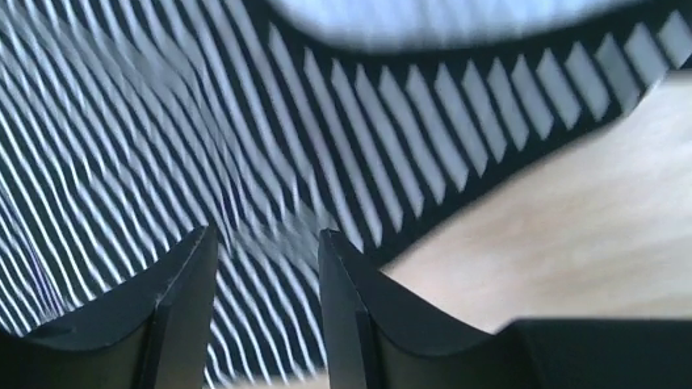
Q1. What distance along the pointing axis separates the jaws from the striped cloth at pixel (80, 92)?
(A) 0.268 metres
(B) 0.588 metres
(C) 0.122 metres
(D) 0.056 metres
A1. (C)

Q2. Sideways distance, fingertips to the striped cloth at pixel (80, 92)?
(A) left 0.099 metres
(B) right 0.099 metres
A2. (A)

